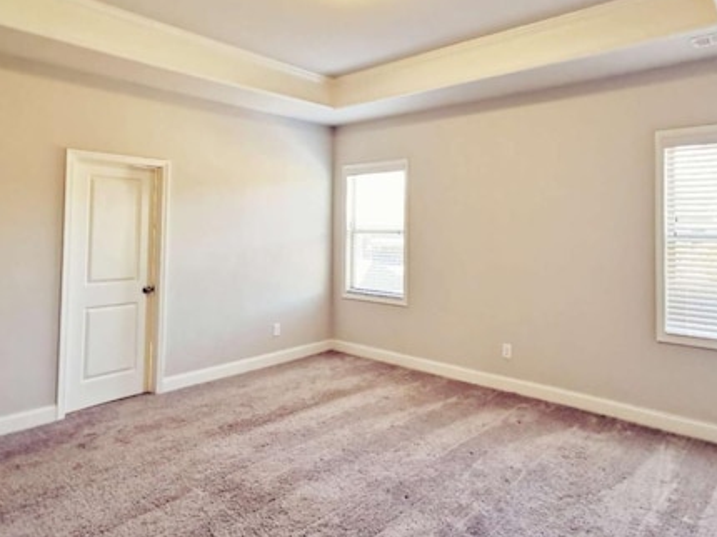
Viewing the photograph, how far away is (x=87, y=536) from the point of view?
2.61 m

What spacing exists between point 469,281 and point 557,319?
91 centimetres

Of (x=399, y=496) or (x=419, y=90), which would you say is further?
(x=419, y=90)

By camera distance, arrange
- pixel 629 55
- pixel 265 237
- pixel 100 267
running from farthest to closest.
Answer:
pixel 265 237 → pixel 100 267 → pixel 629 55

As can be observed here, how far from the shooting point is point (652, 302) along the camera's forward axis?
152 inches

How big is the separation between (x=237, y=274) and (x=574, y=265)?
10.5 feet

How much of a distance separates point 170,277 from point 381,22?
2887mm

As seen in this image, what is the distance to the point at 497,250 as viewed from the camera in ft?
15.5

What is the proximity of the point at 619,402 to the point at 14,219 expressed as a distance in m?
4.79

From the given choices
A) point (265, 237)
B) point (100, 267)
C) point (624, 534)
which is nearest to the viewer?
point (624, 534)

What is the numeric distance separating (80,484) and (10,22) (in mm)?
2806

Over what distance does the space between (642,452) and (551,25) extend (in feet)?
10.0

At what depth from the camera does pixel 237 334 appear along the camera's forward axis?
5276mm

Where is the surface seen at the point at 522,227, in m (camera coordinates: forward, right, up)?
(4.54, 1.48, 0.38)

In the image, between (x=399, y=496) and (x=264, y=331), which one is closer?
(x=399, y=496)

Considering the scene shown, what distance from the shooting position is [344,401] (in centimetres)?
449

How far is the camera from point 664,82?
3.67 meters

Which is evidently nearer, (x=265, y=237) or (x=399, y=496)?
(x=399, y=496)

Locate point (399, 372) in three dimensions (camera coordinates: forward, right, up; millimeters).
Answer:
(5311, 423, -1041)

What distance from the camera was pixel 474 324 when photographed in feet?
16.2

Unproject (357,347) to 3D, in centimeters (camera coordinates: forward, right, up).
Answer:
(599, 0, -89)

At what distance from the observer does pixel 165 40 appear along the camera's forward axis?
153 inches

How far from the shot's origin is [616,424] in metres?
3.95
